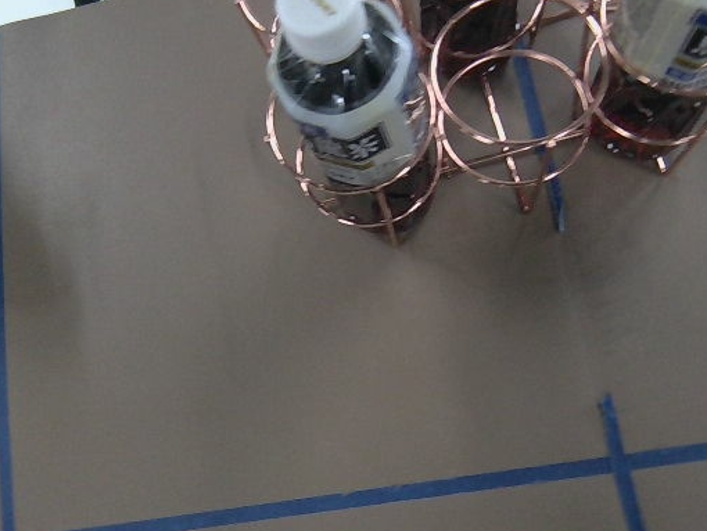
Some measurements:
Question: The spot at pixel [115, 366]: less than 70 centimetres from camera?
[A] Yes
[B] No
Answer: A

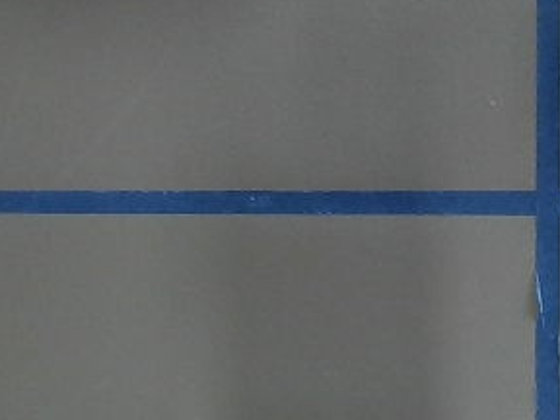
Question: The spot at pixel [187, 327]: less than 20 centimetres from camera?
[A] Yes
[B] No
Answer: B

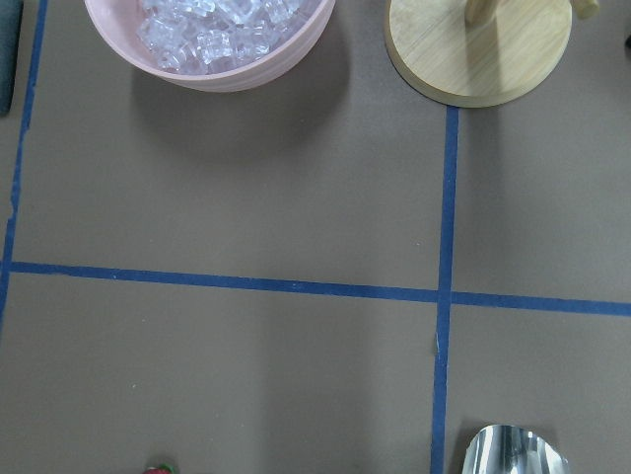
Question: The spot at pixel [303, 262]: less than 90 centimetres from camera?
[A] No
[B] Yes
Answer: B

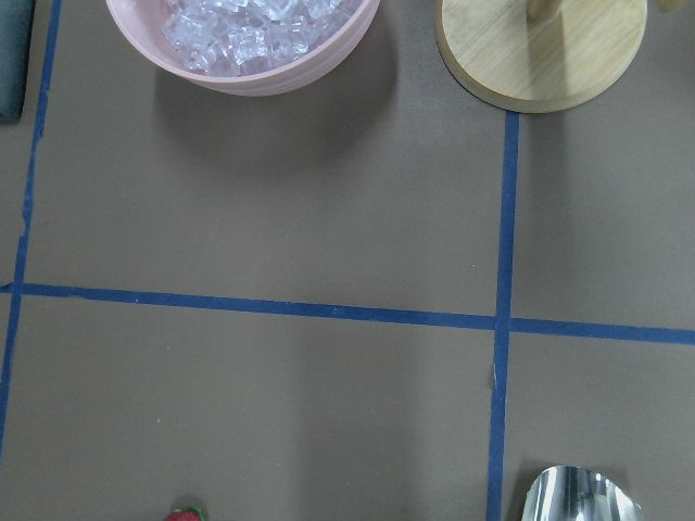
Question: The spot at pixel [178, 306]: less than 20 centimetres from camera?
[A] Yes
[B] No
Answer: B

